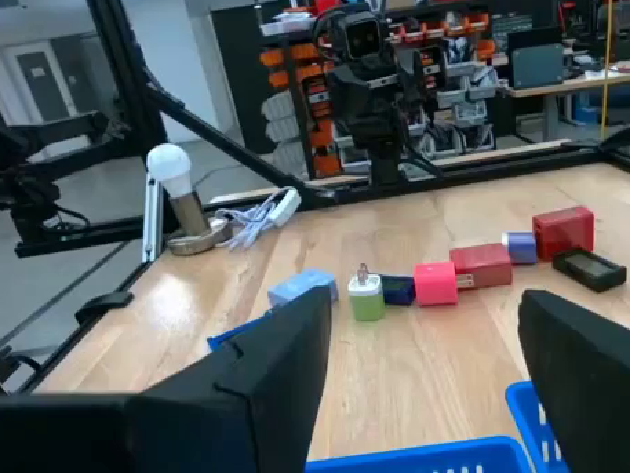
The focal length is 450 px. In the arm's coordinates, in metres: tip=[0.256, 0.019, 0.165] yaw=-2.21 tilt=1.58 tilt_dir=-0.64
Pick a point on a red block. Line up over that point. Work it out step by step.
Red block: at (563, 229)
Spot straight below the gripper: below the picture
Gap right in the picture ≈ 0.156 m
Gap up in the picture ≈ 0.330 m
Picture right, in the arm's axes = (cos(yaw), sin(yaw)) = (cos(-2.21), sin(-2.21)) = (-0.597, -0.803)
Picture up, in the arm's axes = (-sin(yaw), cos(yaw)) = (0.803, -0.597)
Move = gap right * picture right + gap up * picture up = 0.156 * (-0.597, -0.803) + 0.330 * (0.803, -0.597) = (0.172, -0.322) m
Goal = tip + move = (0.256, 0.019) + (0.172, -0.322) = (0.428, -0.303) m
Length of the move = sqrt(0.172^2 + (-0.322)^2) = 0.365 m
Lined up before moving (within 0.02 m)? 0.365 >= 0.02, so no
